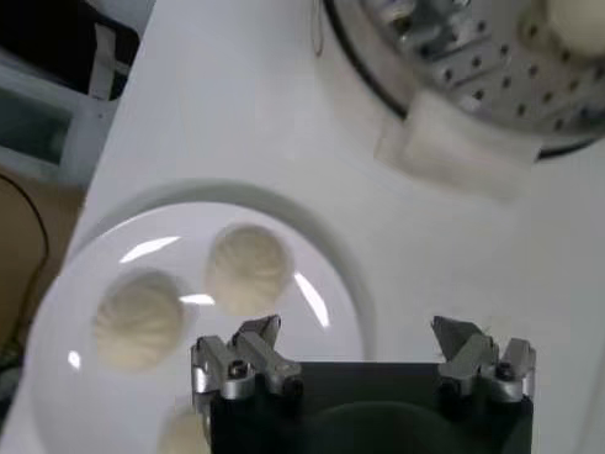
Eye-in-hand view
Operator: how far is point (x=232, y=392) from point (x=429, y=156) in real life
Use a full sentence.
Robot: The actual distance between point (x=429, y=156) and point (x=232, y=392) is close to 17 cm.
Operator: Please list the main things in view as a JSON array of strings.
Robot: ["gripper", "table", "plate", "buns", "perforated metal steamer", "cable"]
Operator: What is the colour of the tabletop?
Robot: White
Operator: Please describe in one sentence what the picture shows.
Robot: A robotic gripper is held above a white table on which there are a white plate of pleated buns and, at the upper right, a perforated metal steamer holding another pale, rounded item.
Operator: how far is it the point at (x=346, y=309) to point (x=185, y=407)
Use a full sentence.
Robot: The 3D distance between the point at (x=346, y=309) and point (x=185, y=407) comes to 20 cm.
